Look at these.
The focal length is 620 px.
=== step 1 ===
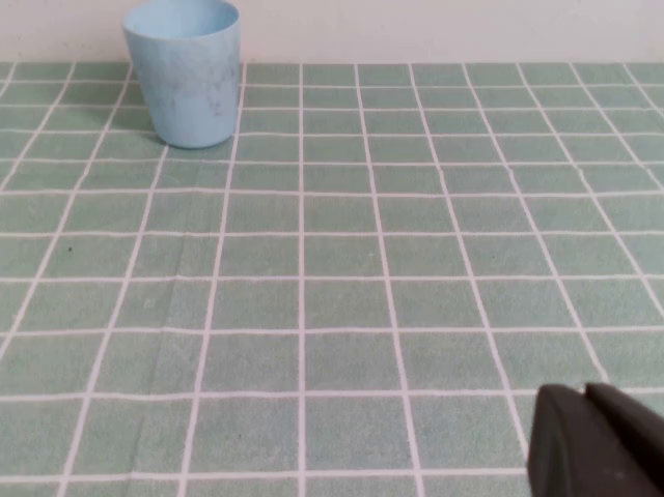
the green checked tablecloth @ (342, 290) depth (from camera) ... 35.0 cm
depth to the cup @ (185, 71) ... 40.9 cm
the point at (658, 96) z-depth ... 54.4 cm
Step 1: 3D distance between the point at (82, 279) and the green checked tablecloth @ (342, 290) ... 14.3 cm
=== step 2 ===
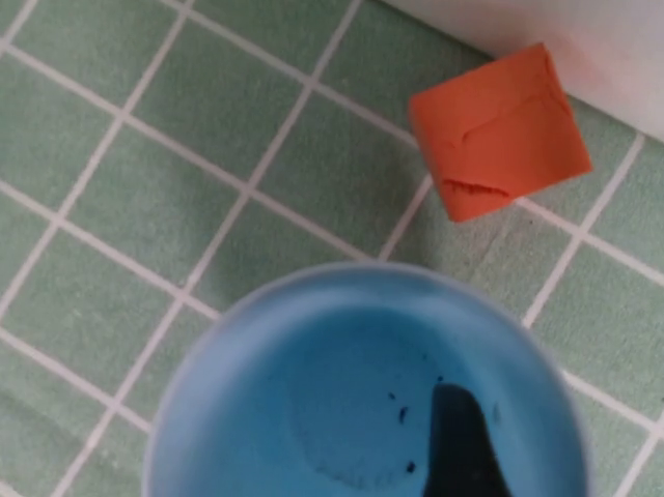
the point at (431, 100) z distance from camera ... 19.1 cm
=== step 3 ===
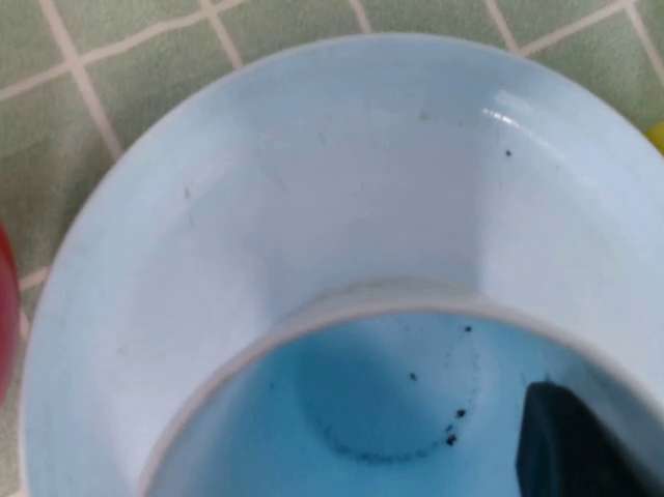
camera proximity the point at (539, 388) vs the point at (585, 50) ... the point at (539, 388)
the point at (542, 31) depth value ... 20.2 cm
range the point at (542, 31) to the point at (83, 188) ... 14.9 cm
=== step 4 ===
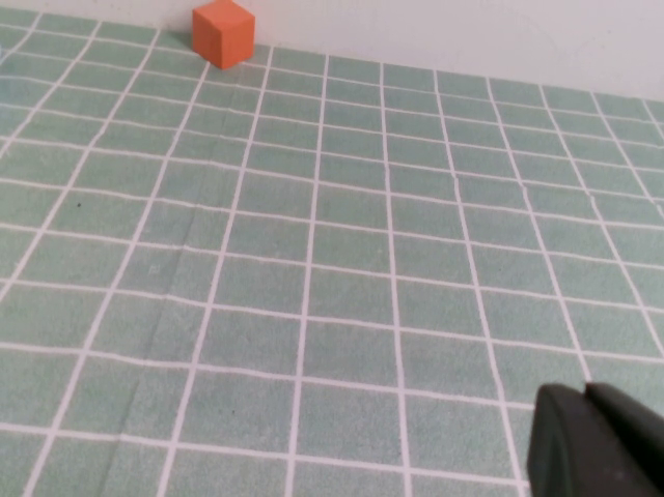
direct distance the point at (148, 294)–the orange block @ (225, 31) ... 26.9 cm
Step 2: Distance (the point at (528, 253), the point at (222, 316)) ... 10.8 cm
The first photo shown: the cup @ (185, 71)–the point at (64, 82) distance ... 16.8 cm
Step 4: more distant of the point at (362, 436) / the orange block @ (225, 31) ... the orange block @ (225, 31)
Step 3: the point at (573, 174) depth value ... 19.1 cm
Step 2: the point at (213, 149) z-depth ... 22.7 cm
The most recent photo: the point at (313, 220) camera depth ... 38.3 cm
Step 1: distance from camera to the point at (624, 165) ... 46.3 cm
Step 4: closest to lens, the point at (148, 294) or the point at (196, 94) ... the point at (148, 294)
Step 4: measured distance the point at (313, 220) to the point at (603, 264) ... 18.7 cm
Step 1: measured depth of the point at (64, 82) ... 52.1 cm
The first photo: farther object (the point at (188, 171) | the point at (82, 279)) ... the point at (188, 171)
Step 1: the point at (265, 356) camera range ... 31.0 cm
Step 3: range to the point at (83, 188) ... 17.7 cm
